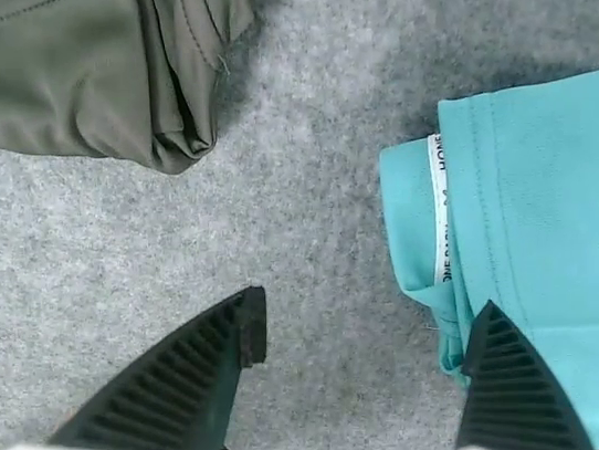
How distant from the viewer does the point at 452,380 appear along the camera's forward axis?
0.26 metres

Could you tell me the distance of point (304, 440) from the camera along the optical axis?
274 millimetres

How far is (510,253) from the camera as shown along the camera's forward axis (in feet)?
0.57

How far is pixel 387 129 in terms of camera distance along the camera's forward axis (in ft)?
0.71

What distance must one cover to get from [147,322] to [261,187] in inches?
3.59

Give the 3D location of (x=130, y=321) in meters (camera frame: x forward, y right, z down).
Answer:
(0.249, -0.084, 0.048)

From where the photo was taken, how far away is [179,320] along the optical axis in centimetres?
24.9

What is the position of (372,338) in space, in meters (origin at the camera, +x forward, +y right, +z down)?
(0.252, 0.037, 0.057)

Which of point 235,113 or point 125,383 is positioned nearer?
point 125,383

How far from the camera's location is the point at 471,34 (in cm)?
20.1

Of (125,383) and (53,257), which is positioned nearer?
(125,383)

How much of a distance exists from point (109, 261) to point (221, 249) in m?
0.05

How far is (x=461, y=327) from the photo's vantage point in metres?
0.18

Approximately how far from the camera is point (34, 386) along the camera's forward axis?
0.26 m

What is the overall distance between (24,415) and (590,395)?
0.887ft

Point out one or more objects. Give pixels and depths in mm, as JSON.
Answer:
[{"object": "olive shirt", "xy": [58, 55], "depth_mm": 188}, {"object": "folded turquoise shirt", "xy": [532, 210], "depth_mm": 171}]

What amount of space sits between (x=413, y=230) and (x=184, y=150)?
3.68 inches

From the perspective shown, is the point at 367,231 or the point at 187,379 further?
the point at 367,231
